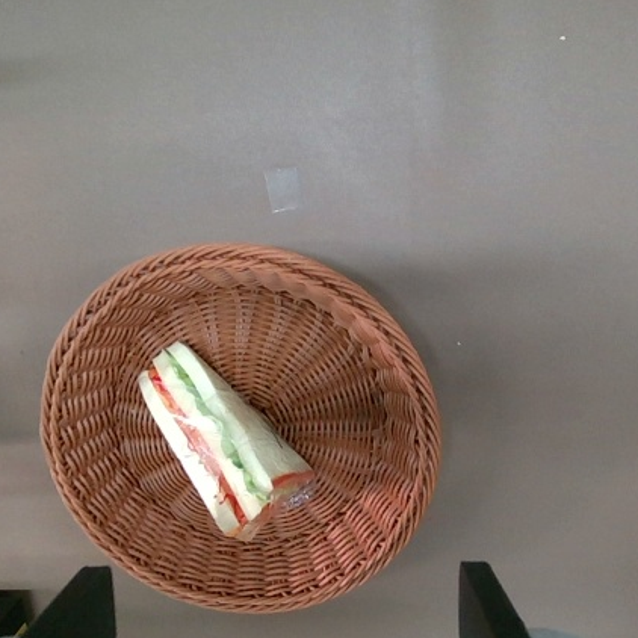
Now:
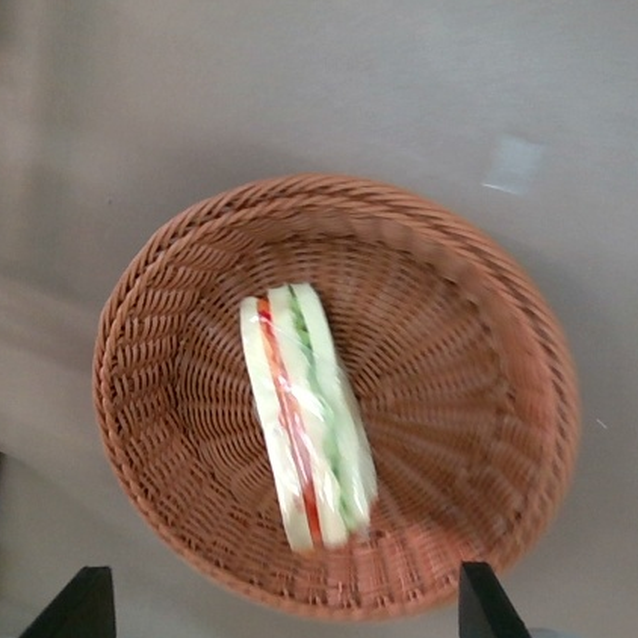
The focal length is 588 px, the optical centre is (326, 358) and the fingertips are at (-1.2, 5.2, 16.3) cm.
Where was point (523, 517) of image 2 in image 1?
[420, 441]
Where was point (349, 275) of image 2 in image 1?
[208, 321]
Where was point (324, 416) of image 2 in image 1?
[217, 429]
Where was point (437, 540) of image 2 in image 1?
[383, 496]
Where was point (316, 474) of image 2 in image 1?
[225, 473]
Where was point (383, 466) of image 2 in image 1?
[313, 456]
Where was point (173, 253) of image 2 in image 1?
[67, 364]
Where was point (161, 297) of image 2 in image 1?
[80, 402]
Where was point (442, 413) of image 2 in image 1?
[332, 392]
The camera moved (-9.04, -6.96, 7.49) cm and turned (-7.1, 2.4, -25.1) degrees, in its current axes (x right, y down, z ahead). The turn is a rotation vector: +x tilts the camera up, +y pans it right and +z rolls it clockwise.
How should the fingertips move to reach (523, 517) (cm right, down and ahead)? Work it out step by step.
In image 1: (420, 441)
Lens distortion: small
With the camera's turn undone = (420, 441) rotated by (7.1, -2.4, 25.1) degrees = (367, 396)
Disparity in x = 367 - 523 = -156 px
Pixels from centre = 367 - 326 = 41 px
Depth = (focal length * move right - pixels from centre * move ahead) / disparity = (588 * (-9.04) - 41 * 7.49) / (-156) = (-5315.52 - 307.09) / (-156) = -5622.61 / (-156) = 36.0 cm
Right of the camera ≈ 12.2 cm
Down from the camera ≈ 9.9 cm
From the fingertips = (right, down, depth) - fingertips = (12.2, 9.9, 36.0) - (-1.2, 5.2, 16.3) = (13.4, 4.7, 19.7) cm
Between the fingers? no
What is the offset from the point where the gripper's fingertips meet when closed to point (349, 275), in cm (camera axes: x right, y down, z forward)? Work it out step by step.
In image 1: (208, 321)
Lens distortion: small
With the camera's turn undone = (208, 321) rotated by (7.1, -2.4, 25.1) degrees = (224, 195)
Disparity in x = 224 - 349 = -125 px
Pixels from centre = 224 - 326 = -102 px
Depth = (focal length * move right - pixels from centre * move ahead) / disparity = (588 * (-9.04) - (-102) * 7.49) / (-125) = (-5315.52 - (-763.98)) / (-125) = -4551.54 / (-125) = 36.4 cm
Right of the camera = (x - centre x) * depth / focal length = (349 - 326) * 36.4 / 588 = 1.4 cm
Down from the camera = (y - centre y) * depth / focal length = (275 - 358) * 36.4 / 588 = -5.1 cm
From the fingertips = (right, down, depth) - fingertips = (1.4, -5.1, 36.4) - (-1.2, 5.2, 16.3) = (2.6, -10.3, 20.1) cm
Between the fingers? no
